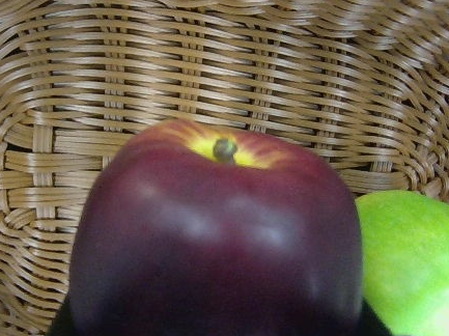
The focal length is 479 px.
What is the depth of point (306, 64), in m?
0.226
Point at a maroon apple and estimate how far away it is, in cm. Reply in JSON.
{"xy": [217, 265], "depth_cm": 11.5}
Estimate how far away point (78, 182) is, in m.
0.222
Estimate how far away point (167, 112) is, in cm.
22.0
